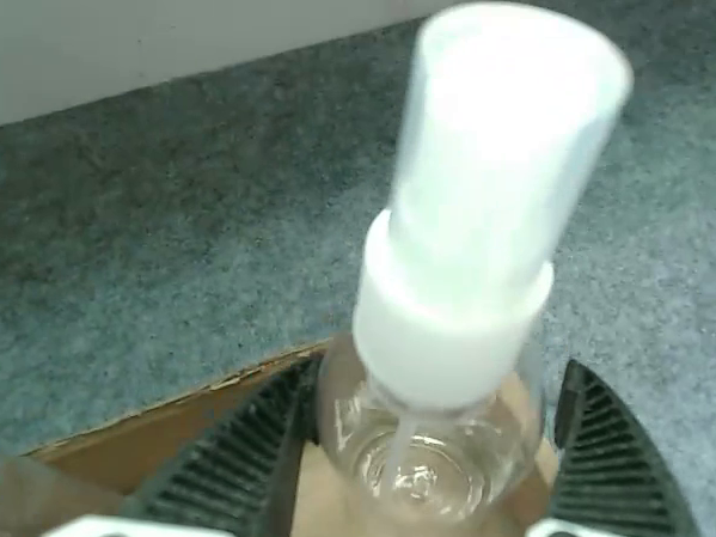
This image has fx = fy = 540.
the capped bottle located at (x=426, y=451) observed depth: 9.6 centimetres
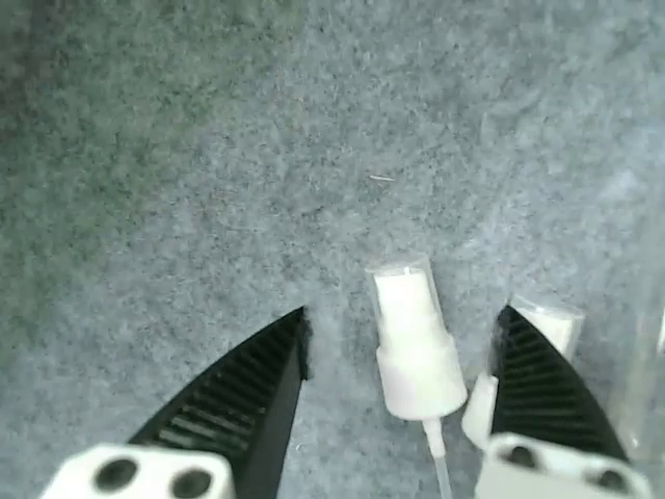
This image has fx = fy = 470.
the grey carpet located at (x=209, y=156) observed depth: 14.0 centimetres
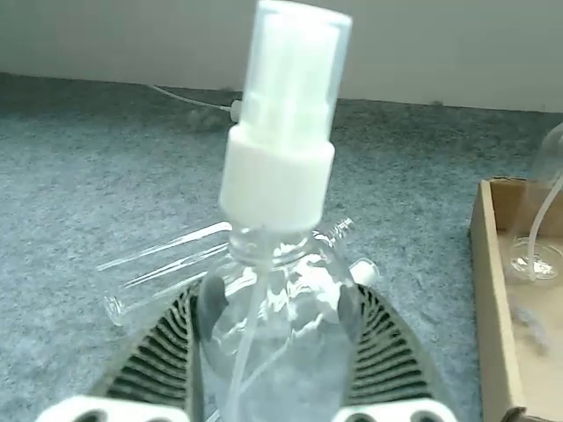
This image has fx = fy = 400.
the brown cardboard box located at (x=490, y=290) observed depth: 20.2 centimetres
